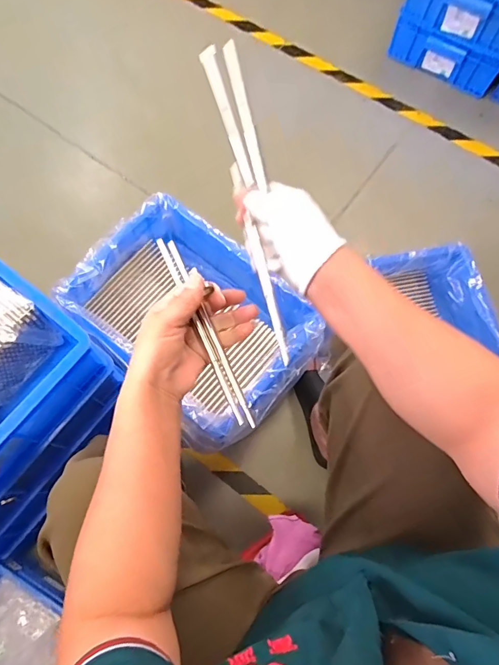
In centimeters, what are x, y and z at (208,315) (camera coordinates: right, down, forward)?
(-4.5, -1.4, 42.0)

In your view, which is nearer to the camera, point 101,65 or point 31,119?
point 31,119

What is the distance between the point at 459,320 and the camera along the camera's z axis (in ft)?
3.034

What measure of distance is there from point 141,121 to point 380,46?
0.871 meters

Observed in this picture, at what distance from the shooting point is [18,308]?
0.503 m

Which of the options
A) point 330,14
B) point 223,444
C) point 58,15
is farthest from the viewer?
point 330,14

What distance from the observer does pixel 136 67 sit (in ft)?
3.938

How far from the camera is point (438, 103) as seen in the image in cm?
127.1

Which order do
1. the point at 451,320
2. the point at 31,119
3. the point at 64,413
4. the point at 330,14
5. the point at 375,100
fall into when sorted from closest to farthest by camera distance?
1. the point at 64,413
2. the point at 451,320
3. the point at 31,119
4. the point at 375,100
5. the point at 330,14

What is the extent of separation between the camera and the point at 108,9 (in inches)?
50.01

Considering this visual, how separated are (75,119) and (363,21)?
3.457ft

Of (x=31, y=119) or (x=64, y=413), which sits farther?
(x=31, y=119)

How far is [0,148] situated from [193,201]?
1.669 feet

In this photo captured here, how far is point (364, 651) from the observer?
193 millimetres

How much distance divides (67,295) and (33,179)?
0.502m

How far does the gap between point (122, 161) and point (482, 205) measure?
994 mm

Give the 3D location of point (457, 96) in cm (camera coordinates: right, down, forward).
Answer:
(54.2, -61.4, 121.4)

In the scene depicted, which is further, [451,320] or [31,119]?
[31,119]

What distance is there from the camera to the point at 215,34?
1197 mm

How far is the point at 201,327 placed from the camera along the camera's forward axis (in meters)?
0.413

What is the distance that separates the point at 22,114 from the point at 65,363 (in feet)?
2.951

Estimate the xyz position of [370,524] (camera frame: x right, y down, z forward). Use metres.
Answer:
(0.140, 0.229, 0.464)

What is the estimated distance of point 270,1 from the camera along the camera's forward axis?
61.76 inches
